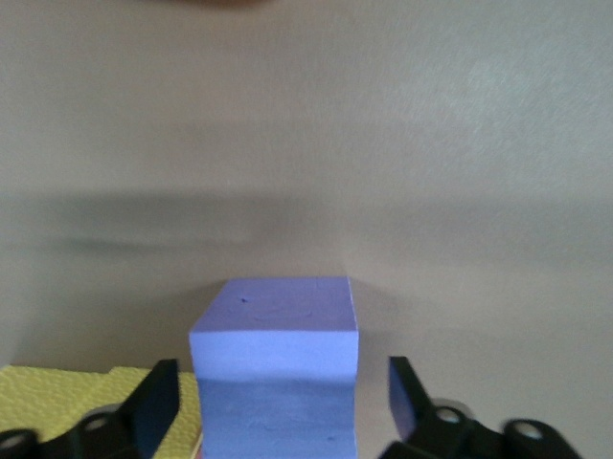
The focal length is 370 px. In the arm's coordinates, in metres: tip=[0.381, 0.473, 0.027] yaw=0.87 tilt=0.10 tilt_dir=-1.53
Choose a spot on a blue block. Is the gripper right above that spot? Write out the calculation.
Blue block: pixel (273, 343)
Spot straight below the gripper: (284, 365)
Offset right in the picture ≈ 0.001 m
Offset up in the picture ≈ 0.028 m
Picture right, in the arm's axes = (cos(yaw), sin(yaw)) = (cos(0.87), sin(0.87)) = (0.645, 0.764)
Picture up, in the arm's axes = (-sin(yaw), cos(yaw)) = (-0.764, 0.645)
Move = offset right · picture right + offset up · picture up = 0.001 · (0.645, 0.764) + 0.028 · (-0.764, 0.645) = (-0.021, 0.019) m
Target = tip + move = (0.381, 0.473) + (-0.021, 0.019) = (0.360, 0.492) m
Distance to move = √((-0.021)² + 0.019²) = 0.028 m
Lined up (within 0.02 m)? 0.028 ≥ 0.02, so no
